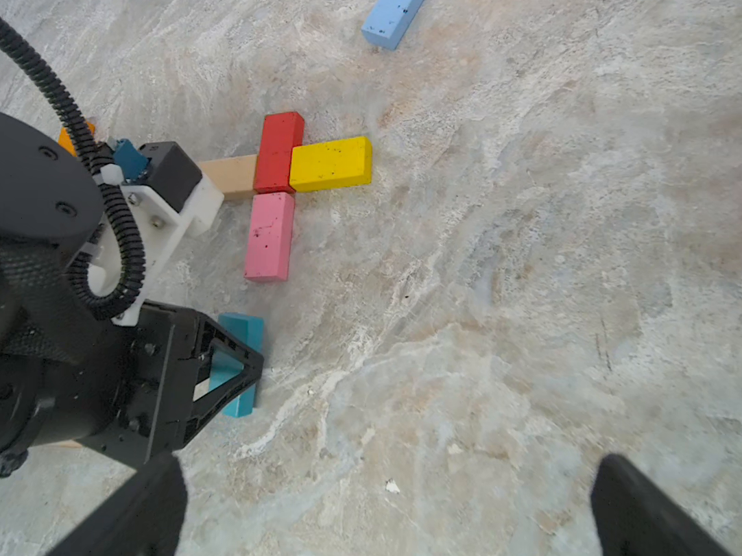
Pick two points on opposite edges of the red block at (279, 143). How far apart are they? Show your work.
True size ≈ 6.3 cm
Edges: (272, 192), (285, 113)
Apparent size = √((285 − 272)² + (192 − 113)²) = 80 px
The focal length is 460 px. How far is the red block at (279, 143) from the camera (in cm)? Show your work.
Depth = focal length × true size / apparent size = 460 × 6.3 / 80 = 36.2 cm
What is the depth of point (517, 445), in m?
0.26
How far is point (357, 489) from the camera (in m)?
0.28
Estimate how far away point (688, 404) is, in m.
0.24
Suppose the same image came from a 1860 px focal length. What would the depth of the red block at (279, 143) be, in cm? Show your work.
Depth = focal length × true size / apparent size = 1860 × 6.3 / 80 = 146.5 cm
